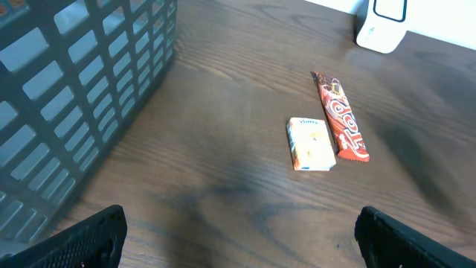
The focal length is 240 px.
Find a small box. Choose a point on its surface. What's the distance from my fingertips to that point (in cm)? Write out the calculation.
Where the fingertips would meet: pixel (237, 220), depth: about 9.5 cm
Small box: pixel (308, 134), depth: about 34.0 cm
Ahead = object depth - fingertip depth = 34.0 - 9.5 = 24.5 cm
Right of the fingertips: about 9.8 cm
Down from the fingertips: about -3.4 cm
Total distance = sqrt(ahead^2 + right^2 + down^2) = sqrt(24.5^2 + 9.8^2 + (-3.4)^2) = 26.6 cm
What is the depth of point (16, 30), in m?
0.119
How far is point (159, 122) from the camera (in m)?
0.333
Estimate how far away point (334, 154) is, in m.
0.359
